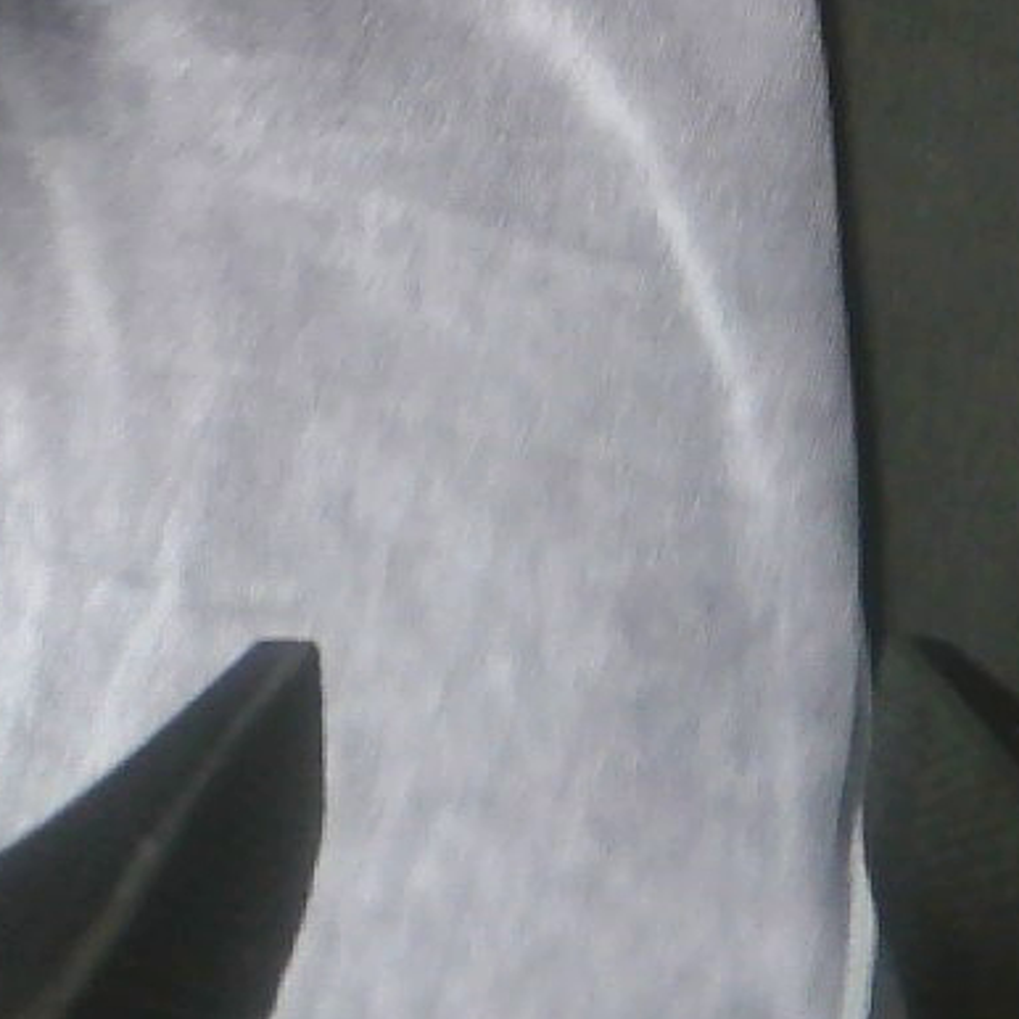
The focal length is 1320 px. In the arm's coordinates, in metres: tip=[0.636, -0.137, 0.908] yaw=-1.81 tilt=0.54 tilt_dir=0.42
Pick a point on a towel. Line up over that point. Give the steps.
Towel: pixel (331, 333)
Spot straight below the gripper: (851, 584)
Error right in the picture ≈ -0.132 m
Error up in the picture ≈ 0.058 m
Picture right, in the arm's axes = (cos(yaw), sin(yaw)) = (cos(-1.81), sin(-1.81)) = (-0.237, -0.972)
Picture up, in the arm's axes = (-sin(yaw), cos(yaw)) = (0.972, -0.237)
Move = error right × picture right + error up × picture up = -0.132 × (-0.237, -0.972) + 0.058 × (0.972, -0.237) = (0.088, 0.115) m
Goal = tip + move = (0.636, -0.137) + (0.088, 0.115) = (0.724, -0.022) m
Distance to move = √(0.088² + 0.115²) = 0.145 m
Lined up before the move (within 0.02 m)? 0.145 ≥ 0.02, so no
